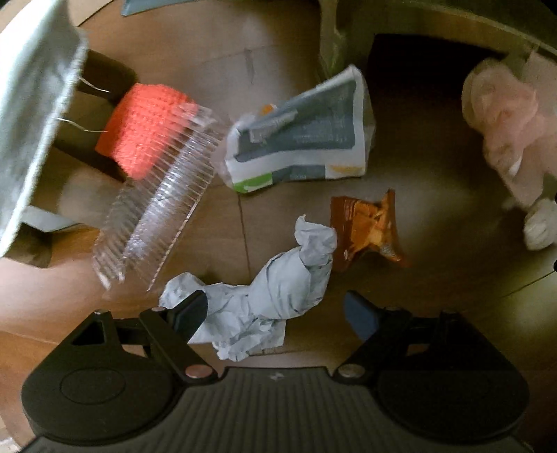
Question: the depth at the point at (480,205)?
[A] 3 inches
[B] 15 inches
[C] 30 inches
[D] 7 inches
Answer: D

Question: In this picture, how far from the camera is the point at (182,136)?
[A] 1 inch
[B] 8 inches
[C] 4 inches
[D] 2 inches
Answer: B

Question: Taking depth into account, what's the distance between the point at (341,245) and the point at (450,144)?
[A] 20 inches
[B] 37 inches
[C] 5 inches
[D] 10 inches
Answer: C

Question: How far is the point at (450,144) from where the picture was taken?
[A] 14 inches
[B] 7 inches
Answer: B

Question: So which is further, the point at (374,38) or the point at (341,245)?
[A] the point at (341,245)
[B] the point at (374,38)
Answer: A

Question: If I'm looking through this camera, how far away is the point at (334,198)?
[A] 16 inches
[B] 66 inches
[C] 8 inches
[D] 32 inches
Answer: C

